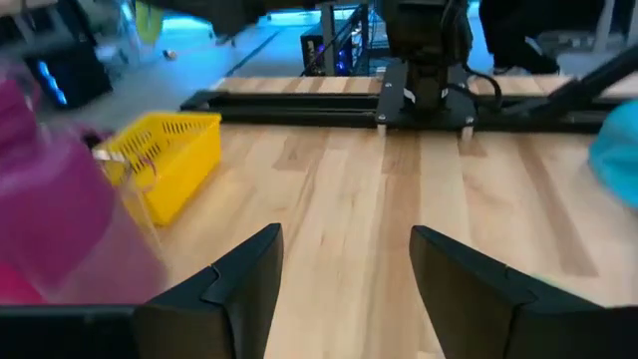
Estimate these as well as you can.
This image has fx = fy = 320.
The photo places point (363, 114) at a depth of 448 mm.
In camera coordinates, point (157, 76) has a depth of 3475 mm.
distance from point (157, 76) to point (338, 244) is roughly 3848 mm
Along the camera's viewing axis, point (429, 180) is 352 mm out.
